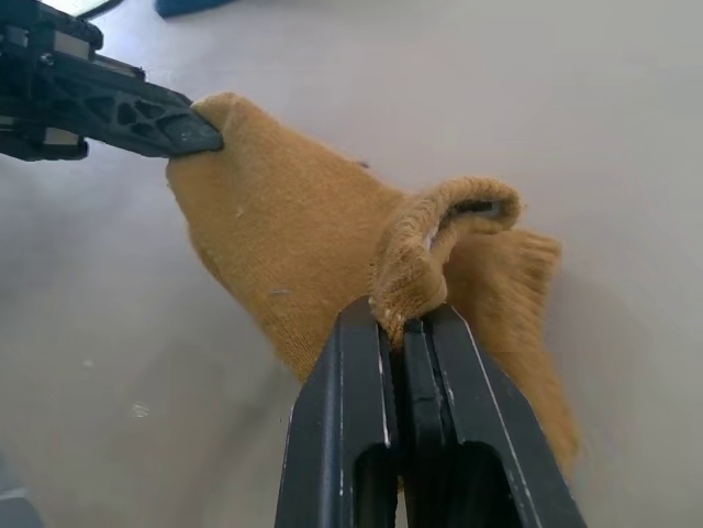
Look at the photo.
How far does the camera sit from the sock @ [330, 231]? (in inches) 5.1 in
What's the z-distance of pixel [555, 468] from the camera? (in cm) 5.4 cm
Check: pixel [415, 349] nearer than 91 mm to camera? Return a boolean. True
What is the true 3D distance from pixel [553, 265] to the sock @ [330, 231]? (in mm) 67 mm
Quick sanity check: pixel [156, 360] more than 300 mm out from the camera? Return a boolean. False
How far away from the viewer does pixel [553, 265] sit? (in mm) 128 mm
